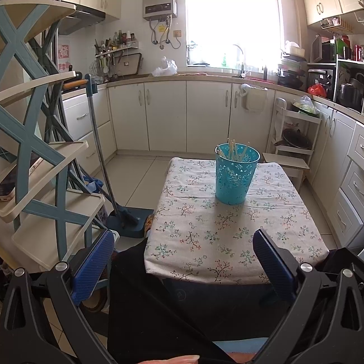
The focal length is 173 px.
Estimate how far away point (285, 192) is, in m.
0.573
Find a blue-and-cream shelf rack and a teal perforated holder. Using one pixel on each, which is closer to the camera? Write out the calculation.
Blue-and-cream shelf rack: at (43, 174), depth ≈ 24.4 cm
Teal perforated holder: at (236, 174), depth ≈ 46.0 cm
Compare the depths: 24.4 < 46.0
Closer: blue-and-cream shelf rack
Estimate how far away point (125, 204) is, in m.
1.188
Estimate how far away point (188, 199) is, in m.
0.557
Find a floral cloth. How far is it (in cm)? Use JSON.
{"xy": [211, 238], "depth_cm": 42.9}
